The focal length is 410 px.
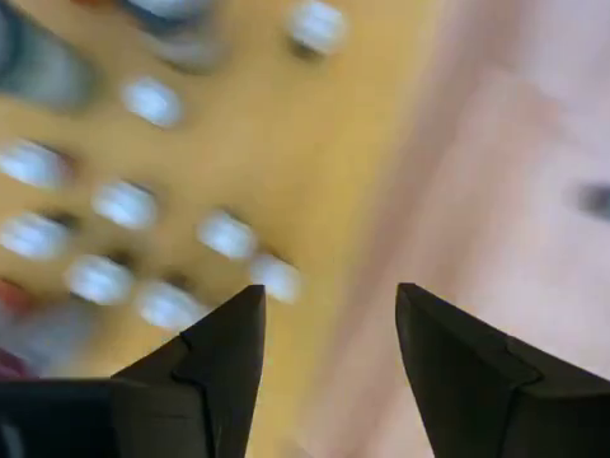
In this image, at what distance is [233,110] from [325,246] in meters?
0.089

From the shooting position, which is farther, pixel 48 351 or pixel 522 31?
pixel 522 31

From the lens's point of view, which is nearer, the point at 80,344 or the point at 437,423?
the point at 437,423

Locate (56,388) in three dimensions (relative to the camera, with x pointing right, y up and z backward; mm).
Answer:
(-22, -14, -36)

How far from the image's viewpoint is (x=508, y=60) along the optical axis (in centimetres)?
23.3

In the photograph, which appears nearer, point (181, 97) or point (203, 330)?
point (203, 330)

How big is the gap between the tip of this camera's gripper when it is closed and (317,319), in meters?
0.136

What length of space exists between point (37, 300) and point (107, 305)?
36 millimetres

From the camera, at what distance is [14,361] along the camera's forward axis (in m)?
0.153

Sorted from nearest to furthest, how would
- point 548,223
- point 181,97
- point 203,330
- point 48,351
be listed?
point 203,330 < point 48,351 < point 181,97 < point 548,223

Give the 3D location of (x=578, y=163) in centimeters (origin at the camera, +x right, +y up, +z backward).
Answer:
(16.5, 4.0, -25.0)

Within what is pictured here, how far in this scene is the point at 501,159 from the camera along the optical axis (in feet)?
0.795

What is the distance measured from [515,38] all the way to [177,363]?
0.252m

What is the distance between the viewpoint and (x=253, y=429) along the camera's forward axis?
24.7cm

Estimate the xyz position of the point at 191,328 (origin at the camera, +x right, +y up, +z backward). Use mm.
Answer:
(-22, -19, -79)

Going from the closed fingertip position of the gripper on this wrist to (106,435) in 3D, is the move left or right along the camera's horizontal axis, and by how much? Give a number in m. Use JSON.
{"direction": "left", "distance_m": 0.025}

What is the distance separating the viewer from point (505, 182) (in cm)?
24.5

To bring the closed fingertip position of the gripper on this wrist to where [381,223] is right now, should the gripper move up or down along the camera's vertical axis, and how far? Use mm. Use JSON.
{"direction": "up", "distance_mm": 23}

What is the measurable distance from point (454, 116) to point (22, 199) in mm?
236

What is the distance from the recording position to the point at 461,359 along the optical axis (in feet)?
0.236

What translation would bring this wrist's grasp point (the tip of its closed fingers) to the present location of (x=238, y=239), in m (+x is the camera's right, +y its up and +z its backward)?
(-0.038, 0.015, -0.076)

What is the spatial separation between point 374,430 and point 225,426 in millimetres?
220

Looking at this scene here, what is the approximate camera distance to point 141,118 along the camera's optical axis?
209mm

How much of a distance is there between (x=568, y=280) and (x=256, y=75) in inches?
9.00

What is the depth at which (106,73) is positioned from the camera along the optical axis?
0.203m

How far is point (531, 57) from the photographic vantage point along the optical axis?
23.5cm

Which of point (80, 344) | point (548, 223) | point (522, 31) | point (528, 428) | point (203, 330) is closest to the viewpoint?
point (528, 428)
